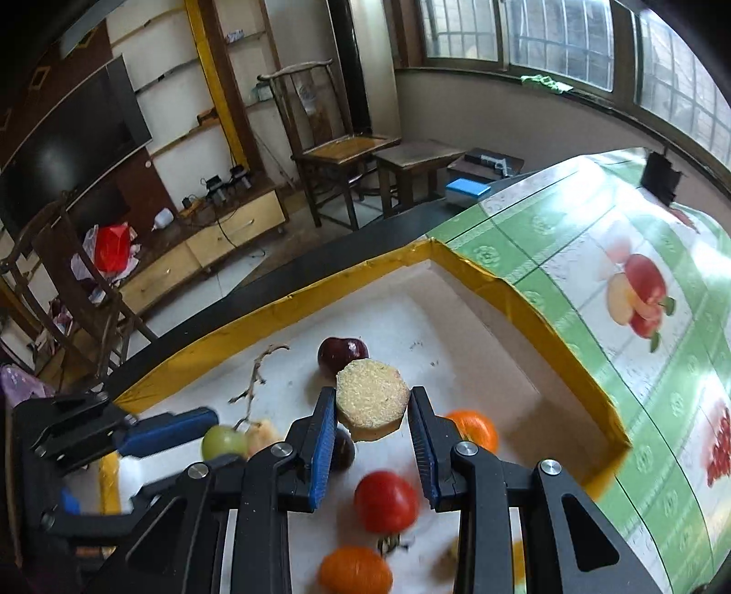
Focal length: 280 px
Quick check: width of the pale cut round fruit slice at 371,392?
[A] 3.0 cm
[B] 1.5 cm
[A] 3.0 cm
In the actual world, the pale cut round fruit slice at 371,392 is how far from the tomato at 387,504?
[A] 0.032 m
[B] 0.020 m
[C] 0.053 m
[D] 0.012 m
[C] 0.053 m
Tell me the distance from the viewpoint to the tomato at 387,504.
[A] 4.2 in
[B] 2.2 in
[A] 4.2 in
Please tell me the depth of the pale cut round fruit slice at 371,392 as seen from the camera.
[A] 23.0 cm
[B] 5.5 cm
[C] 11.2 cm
[C] 11.2 cm
